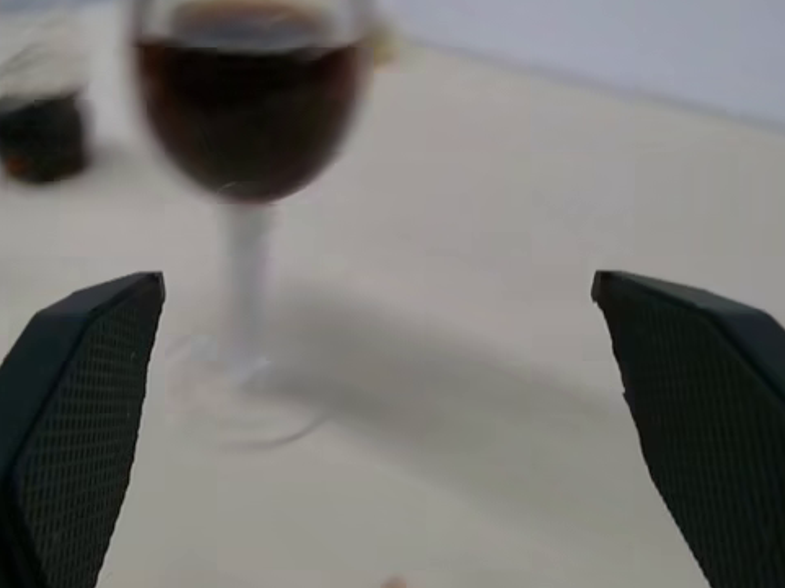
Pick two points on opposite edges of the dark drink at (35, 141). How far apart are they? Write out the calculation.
True span ≈ 4.4 cm
Edge pixels: (33, 100), (37, 182)
Apparent span = √((37 − 33)² + (182 − 100)²) = 82 px
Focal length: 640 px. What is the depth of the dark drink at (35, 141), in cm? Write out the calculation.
Depth = focal length × true span ÷ apparent span = 640 × 4.4 ÷ 82 = 34.3 cm
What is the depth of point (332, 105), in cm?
18.2
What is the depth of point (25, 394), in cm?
6.4
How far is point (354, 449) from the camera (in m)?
0.217
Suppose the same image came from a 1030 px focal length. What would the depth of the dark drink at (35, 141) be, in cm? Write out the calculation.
Depth = focal length × true span ÷ apparent span = 1030 × 4.4 ÷ 82 = 55.3 cm
